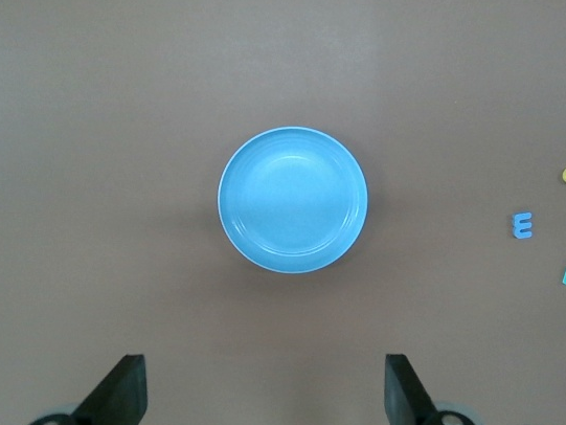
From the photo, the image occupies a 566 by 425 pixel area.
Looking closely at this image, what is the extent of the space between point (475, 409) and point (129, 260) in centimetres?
57.7

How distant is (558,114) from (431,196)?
19.7cm

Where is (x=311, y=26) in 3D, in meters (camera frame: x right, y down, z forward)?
(0.036, -0.237, 0.512)

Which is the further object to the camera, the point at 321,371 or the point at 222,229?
the point at 321,371

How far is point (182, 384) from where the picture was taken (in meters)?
0.626

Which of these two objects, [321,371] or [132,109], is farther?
[321,371]

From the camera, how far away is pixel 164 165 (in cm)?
55.3

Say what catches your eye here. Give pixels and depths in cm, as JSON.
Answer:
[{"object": "blue plate", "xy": [291, 200], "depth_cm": 55.4}]

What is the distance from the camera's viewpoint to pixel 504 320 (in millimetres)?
594

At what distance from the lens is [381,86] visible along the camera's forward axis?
20.71 inches

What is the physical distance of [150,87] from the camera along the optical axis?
0.532 meters

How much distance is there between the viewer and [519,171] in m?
0.546

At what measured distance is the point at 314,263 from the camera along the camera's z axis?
0.555 meters

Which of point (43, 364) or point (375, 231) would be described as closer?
point (375, 231)

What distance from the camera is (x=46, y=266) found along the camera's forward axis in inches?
23.17

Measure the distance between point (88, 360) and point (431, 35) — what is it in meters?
0.673

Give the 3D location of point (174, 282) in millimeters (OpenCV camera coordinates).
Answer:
(-157, 100, 590)

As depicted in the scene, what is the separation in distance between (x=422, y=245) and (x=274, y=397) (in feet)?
1.062
